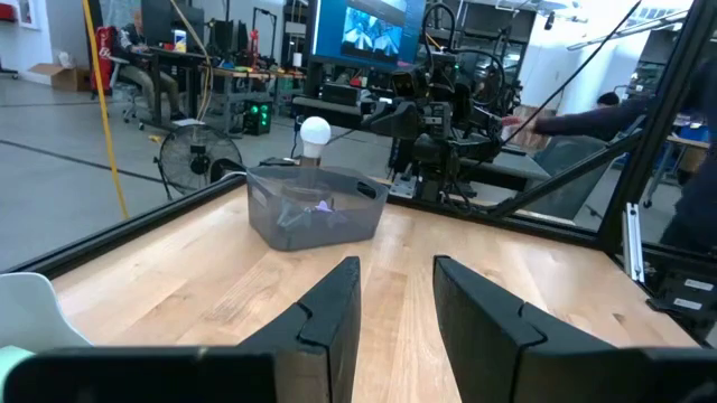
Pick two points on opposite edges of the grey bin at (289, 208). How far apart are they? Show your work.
Physical size ~ 19.7 cm
Edges: (249, 208), (382, 208)
Size in the image = 382 - 249 = 133 px
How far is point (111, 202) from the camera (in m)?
2.404
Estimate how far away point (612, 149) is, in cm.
64.6
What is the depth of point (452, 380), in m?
0.321
